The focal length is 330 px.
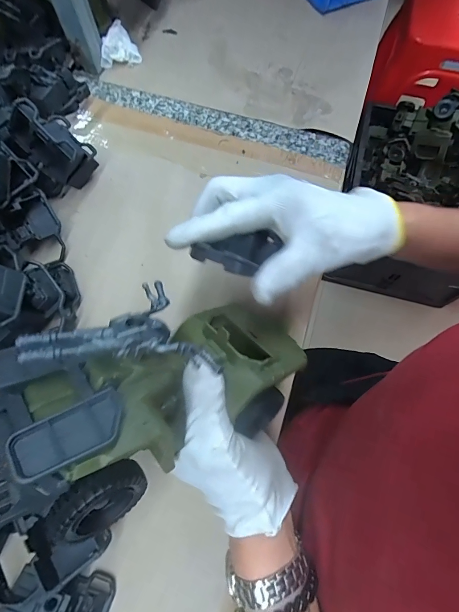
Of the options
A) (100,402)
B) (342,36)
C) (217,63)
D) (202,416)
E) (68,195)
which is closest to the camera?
(100,402)

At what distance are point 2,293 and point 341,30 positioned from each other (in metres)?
0.621

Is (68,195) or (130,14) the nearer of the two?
(68,195)

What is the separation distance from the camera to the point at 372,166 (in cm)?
93.0

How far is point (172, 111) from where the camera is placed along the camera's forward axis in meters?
0.430

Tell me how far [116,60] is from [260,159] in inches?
10.35

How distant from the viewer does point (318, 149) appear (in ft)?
1.350

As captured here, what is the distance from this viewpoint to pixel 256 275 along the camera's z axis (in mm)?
223

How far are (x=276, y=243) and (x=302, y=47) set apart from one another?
1.527ft

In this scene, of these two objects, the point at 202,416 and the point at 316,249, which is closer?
the point at 202,416

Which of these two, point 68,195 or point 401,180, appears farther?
point 401,180

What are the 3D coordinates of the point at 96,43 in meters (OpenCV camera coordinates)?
(-0.174, -0.344, 0.436)

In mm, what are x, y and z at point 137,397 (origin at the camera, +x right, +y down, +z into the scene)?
(-44, 44, 160)

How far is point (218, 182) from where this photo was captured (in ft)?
0.800

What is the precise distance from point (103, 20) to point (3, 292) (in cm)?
42.3

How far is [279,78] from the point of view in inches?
17.99

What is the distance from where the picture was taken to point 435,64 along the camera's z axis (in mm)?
907

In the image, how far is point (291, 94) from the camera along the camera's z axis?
451mm

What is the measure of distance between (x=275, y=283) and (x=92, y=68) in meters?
0.447

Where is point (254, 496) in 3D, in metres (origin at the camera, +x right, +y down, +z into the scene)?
(0.015, 0.114, 0.199)

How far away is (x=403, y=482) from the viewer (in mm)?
190

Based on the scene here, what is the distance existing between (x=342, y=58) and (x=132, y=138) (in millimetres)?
414

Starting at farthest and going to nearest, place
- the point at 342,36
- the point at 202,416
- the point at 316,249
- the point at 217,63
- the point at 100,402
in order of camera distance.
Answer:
the point at 342,36
the point at 217,63
the point at 316,249
the point at 202,416
the point at 100,402
